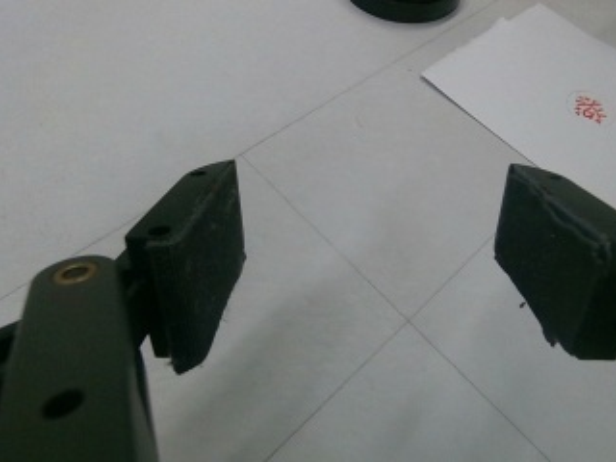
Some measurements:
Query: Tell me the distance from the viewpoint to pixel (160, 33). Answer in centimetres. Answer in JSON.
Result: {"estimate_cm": 20.8}
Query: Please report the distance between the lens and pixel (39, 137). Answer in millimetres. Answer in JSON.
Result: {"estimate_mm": 173}
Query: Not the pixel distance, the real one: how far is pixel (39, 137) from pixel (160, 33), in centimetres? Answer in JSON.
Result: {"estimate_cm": 7.7}
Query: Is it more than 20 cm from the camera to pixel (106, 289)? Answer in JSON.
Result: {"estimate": false}
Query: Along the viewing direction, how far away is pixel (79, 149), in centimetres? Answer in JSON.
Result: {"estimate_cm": 17.1}
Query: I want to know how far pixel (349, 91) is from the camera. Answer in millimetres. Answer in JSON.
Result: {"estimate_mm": 191}
